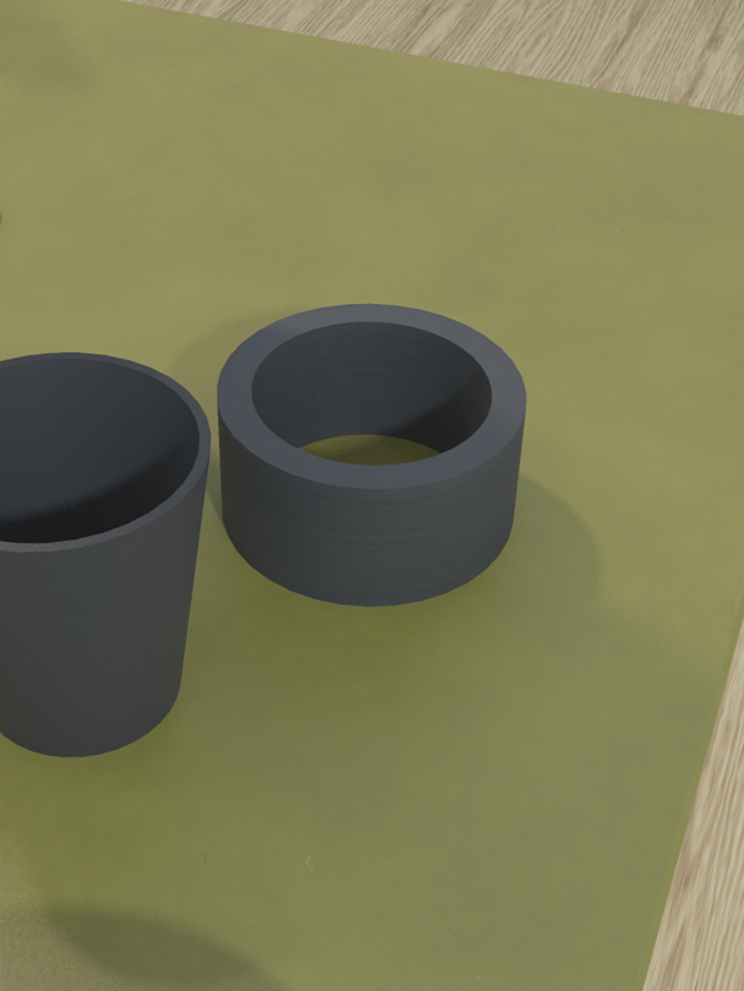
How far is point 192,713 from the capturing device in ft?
1.499

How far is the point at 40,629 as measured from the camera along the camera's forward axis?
399mm

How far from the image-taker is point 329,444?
554 mm

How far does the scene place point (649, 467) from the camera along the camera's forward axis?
1.800 ft

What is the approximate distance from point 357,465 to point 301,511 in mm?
22

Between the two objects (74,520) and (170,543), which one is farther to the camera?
(74,520)

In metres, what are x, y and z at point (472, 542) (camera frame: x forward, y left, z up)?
(0.491, -0.031, -0.015)

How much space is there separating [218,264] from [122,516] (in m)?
0.206

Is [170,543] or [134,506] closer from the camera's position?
[170,543]

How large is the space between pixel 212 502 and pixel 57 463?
0.277 ft

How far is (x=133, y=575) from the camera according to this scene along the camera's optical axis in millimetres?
395

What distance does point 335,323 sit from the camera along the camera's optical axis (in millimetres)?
526

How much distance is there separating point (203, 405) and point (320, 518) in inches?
4.50

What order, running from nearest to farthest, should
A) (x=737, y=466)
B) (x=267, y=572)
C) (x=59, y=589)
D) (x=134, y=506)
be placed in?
(x=59, y=589), (x=134, y=506), (x=267, y=572), (x=737, y=466)

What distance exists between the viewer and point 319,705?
18.14 inches

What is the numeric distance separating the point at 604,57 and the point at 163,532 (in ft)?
8.134

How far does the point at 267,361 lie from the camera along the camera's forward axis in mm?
513

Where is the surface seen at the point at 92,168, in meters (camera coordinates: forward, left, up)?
(0.698, 0.123, 0.144)

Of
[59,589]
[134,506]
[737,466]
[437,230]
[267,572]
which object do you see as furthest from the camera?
[437,230]

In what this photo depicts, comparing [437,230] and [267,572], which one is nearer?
[267,572]

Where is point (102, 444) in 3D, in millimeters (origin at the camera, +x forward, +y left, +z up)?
(450, 77, 14)

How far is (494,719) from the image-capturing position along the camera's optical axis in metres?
0.458

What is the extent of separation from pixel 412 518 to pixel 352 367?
87 mm
